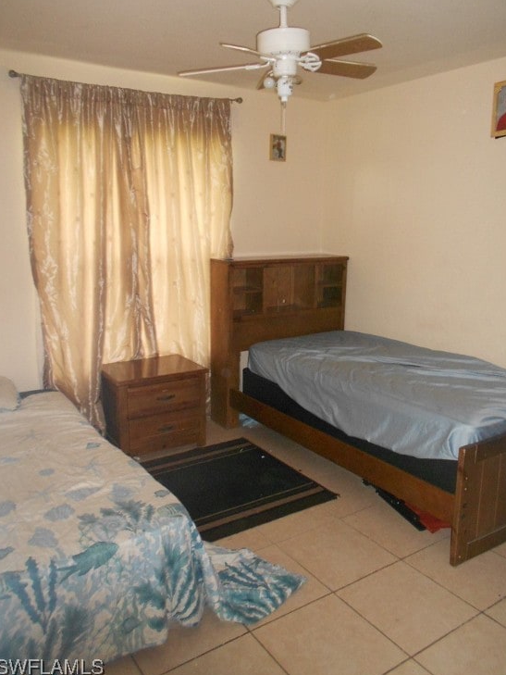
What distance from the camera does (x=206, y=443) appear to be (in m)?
3.78

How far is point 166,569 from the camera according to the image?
6.41 ft

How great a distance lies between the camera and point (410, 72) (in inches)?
137

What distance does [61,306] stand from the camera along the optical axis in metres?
3.48

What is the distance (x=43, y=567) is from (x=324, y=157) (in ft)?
12.5

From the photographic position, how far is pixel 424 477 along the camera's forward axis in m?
2.55

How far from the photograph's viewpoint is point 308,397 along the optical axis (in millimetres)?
3318

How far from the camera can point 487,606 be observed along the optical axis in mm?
2204

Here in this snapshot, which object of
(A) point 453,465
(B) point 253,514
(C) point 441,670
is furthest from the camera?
(B) point 253,514

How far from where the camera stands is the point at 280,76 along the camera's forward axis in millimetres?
2101

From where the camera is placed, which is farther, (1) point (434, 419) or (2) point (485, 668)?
(1) point (434, 419)

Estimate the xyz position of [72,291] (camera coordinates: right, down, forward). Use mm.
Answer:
(-1170, -300, 3505)

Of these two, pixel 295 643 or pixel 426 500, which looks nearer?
pixel 295 643

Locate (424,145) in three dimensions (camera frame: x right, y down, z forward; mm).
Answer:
(1167, -1306, 3657)

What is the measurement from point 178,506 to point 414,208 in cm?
273

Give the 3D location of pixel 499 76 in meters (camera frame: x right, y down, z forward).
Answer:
(1.45, -1.53, 3.14)

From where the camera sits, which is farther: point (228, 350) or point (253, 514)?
point (228, 350)

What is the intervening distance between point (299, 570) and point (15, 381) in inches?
85.7

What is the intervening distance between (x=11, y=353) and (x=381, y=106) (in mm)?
3104

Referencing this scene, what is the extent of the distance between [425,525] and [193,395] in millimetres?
1652

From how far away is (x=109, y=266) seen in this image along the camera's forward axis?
142 inches

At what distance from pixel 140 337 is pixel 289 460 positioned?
134 centimetres

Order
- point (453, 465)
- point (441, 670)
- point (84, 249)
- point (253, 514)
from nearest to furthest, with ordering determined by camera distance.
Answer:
point (441, 670) → point (453, 465) → point (253, 514) → point (84, 249)
